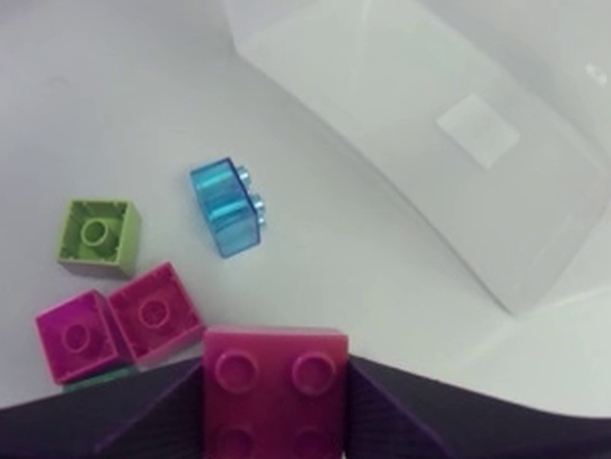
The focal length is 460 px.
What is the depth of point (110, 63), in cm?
26.5
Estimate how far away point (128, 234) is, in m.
0.202
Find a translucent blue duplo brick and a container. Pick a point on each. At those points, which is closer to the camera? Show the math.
Translucent blue duplo brick: pixel (232, 208), depth ≈ 19.0 cm
Container: pixel (567, 61), depth ≈ 26.7 cm
Compare the depths: 19.0 < 26.7
Closer to the camera: translucent blue duplo brick
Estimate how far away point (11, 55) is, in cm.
27.5
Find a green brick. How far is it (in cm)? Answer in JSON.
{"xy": [102, 220], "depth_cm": 20.9}
